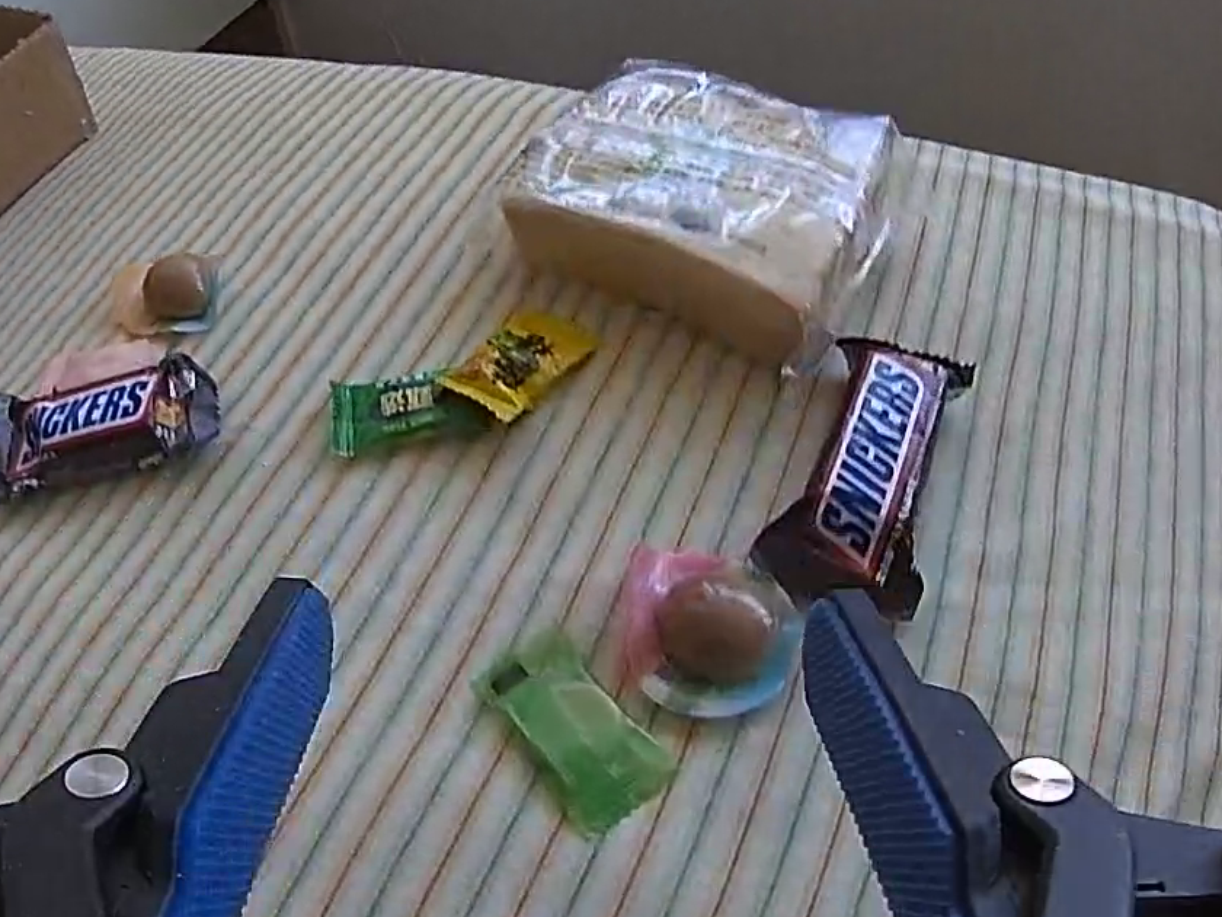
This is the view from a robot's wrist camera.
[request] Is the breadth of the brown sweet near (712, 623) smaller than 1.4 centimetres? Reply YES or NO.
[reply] NO
